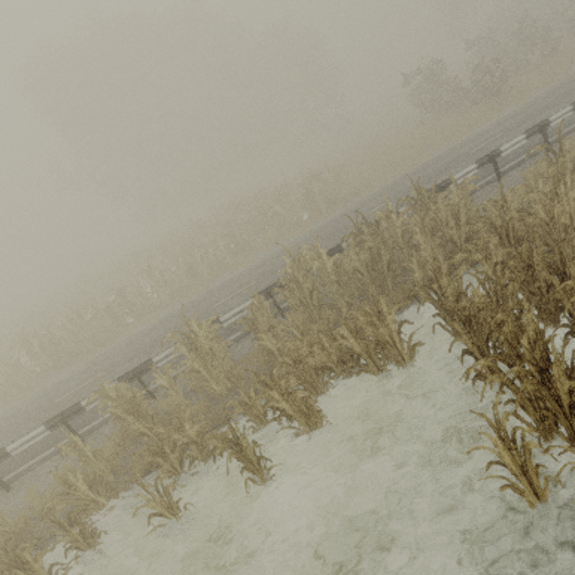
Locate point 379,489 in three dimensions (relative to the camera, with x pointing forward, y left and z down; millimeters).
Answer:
(6786, -1401, 3080)

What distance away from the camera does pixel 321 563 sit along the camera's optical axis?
6.21 meters

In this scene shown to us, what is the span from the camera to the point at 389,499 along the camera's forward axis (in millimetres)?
6473

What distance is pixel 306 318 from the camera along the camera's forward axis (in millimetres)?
11372

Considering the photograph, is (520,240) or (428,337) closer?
(520,240)

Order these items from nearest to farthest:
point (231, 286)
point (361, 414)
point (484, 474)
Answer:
point (484, 474), point (361, 414), point (231, 286)

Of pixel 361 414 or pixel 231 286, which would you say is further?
pixel 231 286

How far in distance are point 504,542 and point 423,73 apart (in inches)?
1212

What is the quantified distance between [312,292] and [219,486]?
4743 millimetres

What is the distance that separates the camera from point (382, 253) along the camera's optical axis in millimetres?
10912

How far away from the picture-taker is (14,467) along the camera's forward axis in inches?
511

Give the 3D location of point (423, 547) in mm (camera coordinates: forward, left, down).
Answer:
(5429, -1715, 3274)

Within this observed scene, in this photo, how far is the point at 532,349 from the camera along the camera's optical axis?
650cm

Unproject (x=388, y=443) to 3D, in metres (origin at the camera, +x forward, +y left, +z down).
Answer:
(7.61, -1.71, 2.63)

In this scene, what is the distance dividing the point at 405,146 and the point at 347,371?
867 inches

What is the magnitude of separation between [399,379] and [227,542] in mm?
4315

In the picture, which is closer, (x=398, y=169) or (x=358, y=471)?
(x=358, y=471)

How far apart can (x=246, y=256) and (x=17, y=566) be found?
1673 centimetres

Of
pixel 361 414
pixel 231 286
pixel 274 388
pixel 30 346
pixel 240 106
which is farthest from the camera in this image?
pixel 240 106
